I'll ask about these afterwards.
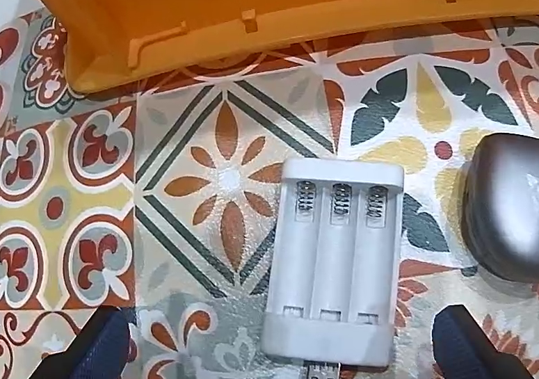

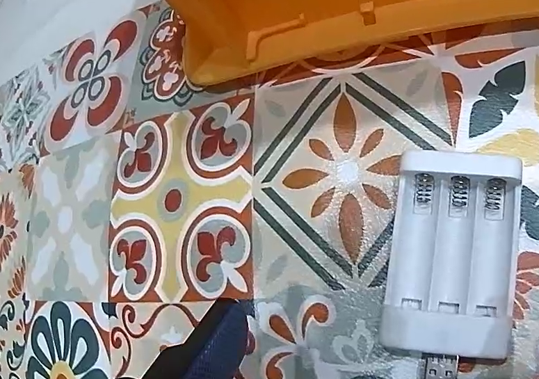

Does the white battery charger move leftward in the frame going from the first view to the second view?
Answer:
no
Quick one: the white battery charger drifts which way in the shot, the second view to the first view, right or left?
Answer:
left
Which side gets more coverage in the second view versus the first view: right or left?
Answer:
left
